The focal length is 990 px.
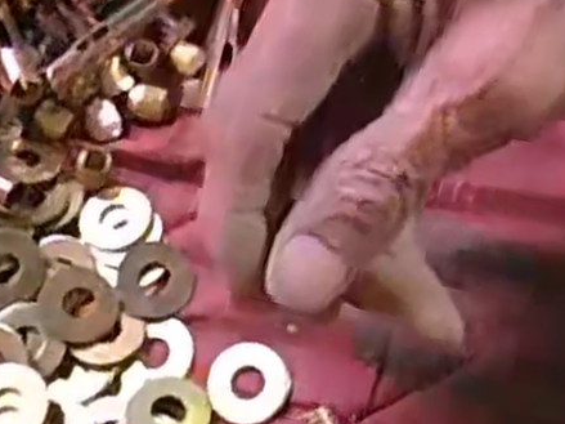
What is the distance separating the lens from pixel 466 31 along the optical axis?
0.701 ft

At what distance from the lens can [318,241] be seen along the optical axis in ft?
0.722

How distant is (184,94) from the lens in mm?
347

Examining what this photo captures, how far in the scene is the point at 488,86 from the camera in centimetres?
20.7

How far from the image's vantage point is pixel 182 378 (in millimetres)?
307

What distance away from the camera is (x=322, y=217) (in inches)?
8.64

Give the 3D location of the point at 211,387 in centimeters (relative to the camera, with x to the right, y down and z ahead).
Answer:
(-2.1, 5.2, 30.3)

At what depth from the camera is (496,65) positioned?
20.7 centimetres

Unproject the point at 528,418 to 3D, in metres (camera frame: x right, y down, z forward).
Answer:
(0.074, 0.061, 0.306)

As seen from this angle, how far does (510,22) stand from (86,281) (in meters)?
0.168

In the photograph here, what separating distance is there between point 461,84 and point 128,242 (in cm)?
15.1

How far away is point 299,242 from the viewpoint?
0.221m

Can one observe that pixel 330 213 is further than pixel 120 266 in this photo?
No

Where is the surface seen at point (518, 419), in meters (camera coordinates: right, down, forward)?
(0.070, 0.062, 0.306)

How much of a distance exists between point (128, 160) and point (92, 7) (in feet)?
0.195

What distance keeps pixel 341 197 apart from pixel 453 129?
29mm

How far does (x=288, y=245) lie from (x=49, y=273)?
122mm

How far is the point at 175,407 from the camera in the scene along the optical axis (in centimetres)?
30.0
